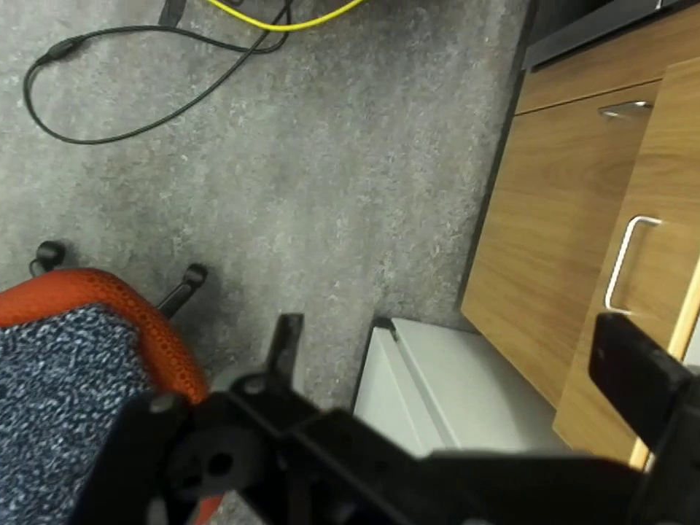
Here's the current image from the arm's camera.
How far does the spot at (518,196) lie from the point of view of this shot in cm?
106.7
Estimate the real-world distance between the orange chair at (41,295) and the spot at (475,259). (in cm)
89.0
